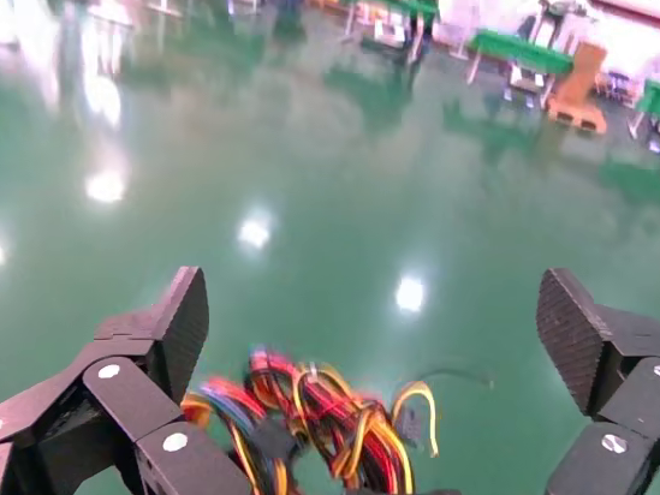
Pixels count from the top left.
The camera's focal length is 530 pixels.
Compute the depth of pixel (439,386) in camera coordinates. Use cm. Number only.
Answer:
157.9
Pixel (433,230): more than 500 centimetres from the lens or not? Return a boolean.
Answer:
false
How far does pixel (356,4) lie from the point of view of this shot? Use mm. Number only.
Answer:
4447
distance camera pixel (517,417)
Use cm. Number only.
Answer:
154.0
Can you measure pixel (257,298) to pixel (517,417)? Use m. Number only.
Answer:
0.884
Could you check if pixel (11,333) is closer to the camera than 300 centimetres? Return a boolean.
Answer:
true
